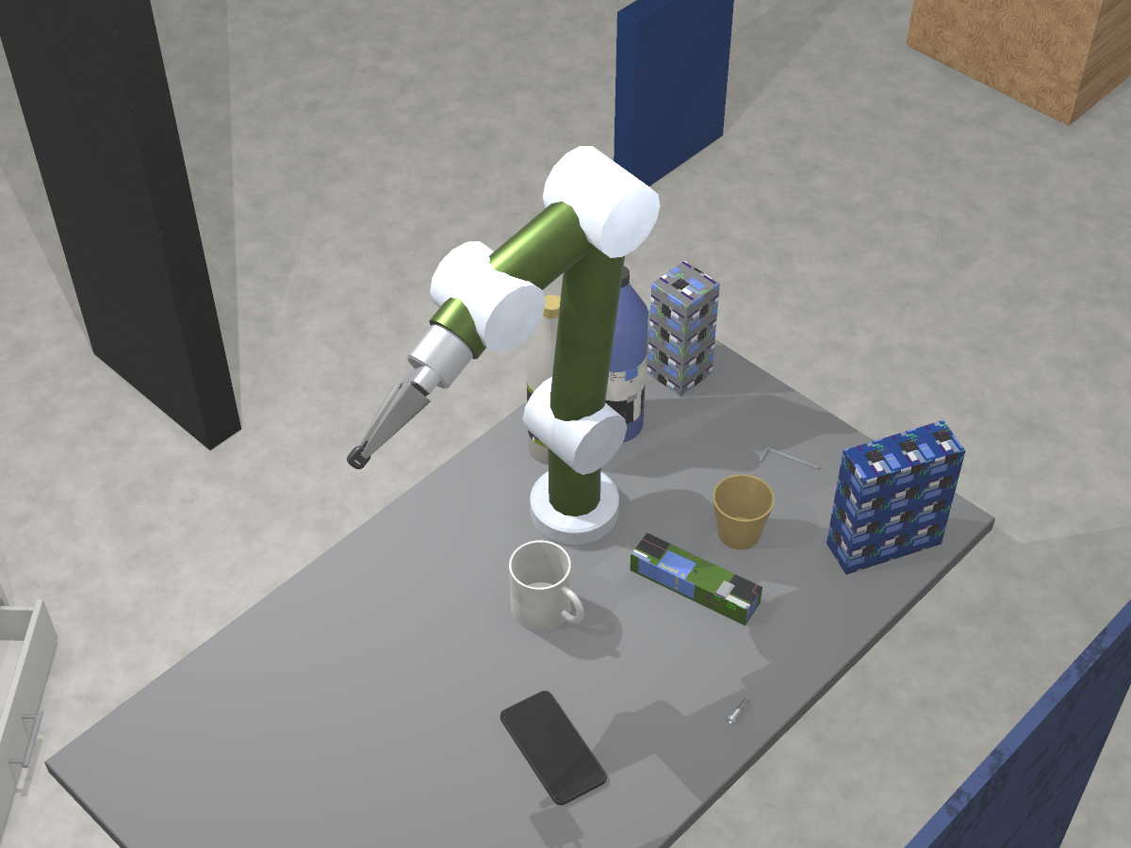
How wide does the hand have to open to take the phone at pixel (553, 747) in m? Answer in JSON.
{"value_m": 0.08}

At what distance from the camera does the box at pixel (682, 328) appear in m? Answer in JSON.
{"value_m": 2.53}

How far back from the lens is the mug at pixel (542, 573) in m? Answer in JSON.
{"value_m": 2.37}

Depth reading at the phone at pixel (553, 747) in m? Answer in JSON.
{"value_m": 2.20}

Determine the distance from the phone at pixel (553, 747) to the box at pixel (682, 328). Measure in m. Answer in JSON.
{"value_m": 0.68}

